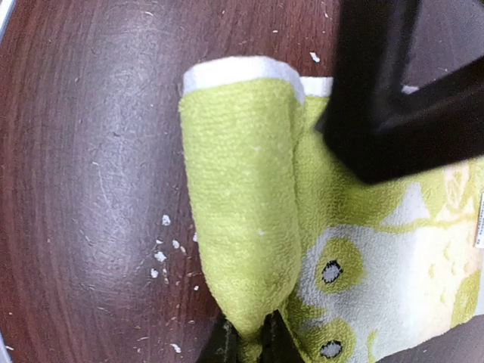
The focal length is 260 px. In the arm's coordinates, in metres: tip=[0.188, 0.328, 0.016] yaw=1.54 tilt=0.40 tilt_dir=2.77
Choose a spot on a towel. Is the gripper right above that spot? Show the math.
Towel: pixel (368, 270)
Going straight down, the gripper lands at: (247, 307)
Error right in the image: about 0.049 m
Error up in the image: about 0.017 m
Image right, in the arm's axes = (cos(yaw), sin(yaw)) = (cos(1.54), sin(1.54)) = (0.031, 1.000)
Image up, in the arm's axes = (-sin(yaw), cos(yaw)) = (-1.000, 0.031)
Move = error right * image right + error up * image up = 0.049 * (0.031, 1.000) + 0.017 * (-1.000, 0.031) = (-0.015, 0.050) m
Goal = tip + move = (0.188, 0.328) + (-0.015, 0.050) = (0.173, 0.378) m
Distance to move = sqrt((-0.015)^2 + 0.050^2) = 0.052 m
Lined up (within 0.02 m)? 0.052 >= 0.02, so no
